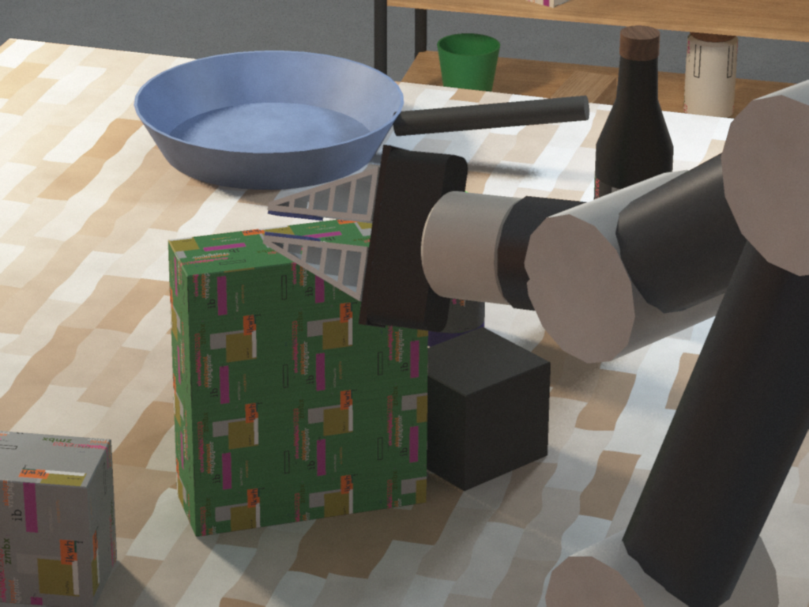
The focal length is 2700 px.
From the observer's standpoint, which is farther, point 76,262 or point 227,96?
point 227,96

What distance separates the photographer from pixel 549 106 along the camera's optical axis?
233.4cm

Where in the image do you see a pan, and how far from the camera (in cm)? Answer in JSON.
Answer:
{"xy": [300, 117], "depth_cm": 247.1}

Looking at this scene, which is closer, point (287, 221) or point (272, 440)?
point (272, 440)

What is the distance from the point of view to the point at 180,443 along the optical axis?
6.014ft

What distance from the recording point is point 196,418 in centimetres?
178.1

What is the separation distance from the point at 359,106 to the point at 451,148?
0.346 ft

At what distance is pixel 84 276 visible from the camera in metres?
2.181

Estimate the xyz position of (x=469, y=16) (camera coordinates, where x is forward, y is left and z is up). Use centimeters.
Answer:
(494.7, -11.9, 52.4)

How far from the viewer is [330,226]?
1803 millimetres

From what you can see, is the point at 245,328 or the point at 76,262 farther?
the point at 76,262

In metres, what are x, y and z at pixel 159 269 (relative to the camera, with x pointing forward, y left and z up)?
(2.192, 0.199, 0.027)

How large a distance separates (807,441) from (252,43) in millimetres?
2982

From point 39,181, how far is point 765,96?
1240 millimetres

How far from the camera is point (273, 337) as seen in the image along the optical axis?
5.813 feet

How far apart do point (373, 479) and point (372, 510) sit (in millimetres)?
24

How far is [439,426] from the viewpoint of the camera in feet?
6.160

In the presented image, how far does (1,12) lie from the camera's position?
495.6 centimetres
